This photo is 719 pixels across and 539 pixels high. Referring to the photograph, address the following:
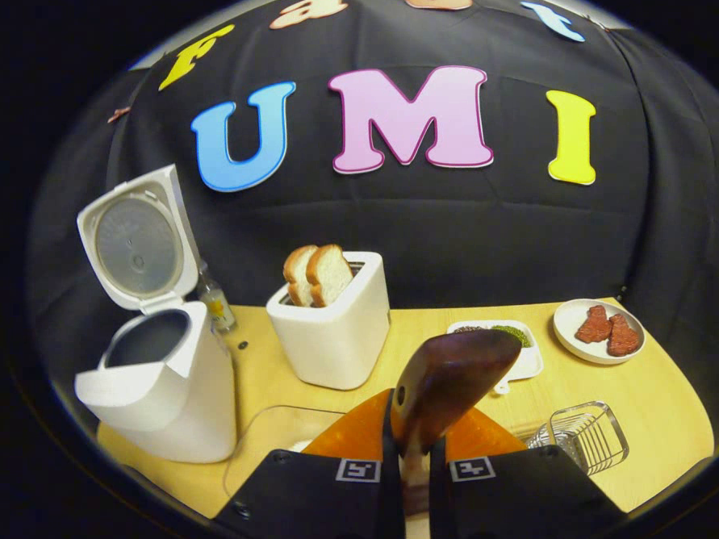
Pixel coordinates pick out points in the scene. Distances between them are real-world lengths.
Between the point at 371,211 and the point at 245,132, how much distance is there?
1.324 feet

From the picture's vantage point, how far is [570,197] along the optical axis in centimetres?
47.2

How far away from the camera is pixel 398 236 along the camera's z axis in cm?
59.1

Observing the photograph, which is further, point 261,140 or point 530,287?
point 530,287

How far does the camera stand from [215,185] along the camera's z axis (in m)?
0.577

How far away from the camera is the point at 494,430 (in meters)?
0.076

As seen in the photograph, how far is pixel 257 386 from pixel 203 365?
0.458ft

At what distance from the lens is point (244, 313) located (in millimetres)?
626

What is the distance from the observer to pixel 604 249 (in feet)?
1.647

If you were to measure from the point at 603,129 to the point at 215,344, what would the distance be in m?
1.041

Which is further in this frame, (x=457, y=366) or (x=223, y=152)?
(x=223, y=152)

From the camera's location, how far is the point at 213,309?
51.1 cm

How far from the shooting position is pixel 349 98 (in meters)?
0.467

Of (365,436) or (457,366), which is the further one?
(365,436)

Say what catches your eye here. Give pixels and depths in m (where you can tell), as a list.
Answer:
- spoon (458,371): 0.056 m
- white toaster (333,326): 0.303 m
- cooker (160,391)
- rice container (265,444): 0.257 m
- wire chopstick holder (587,436)
- divided seasoning dish (524,362): 0.318 m

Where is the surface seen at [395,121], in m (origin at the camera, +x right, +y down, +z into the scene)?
(0.060, -0.369, 0.481)

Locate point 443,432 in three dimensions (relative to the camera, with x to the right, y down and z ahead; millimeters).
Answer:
(26, 65, 70)

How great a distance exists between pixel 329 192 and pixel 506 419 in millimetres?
590
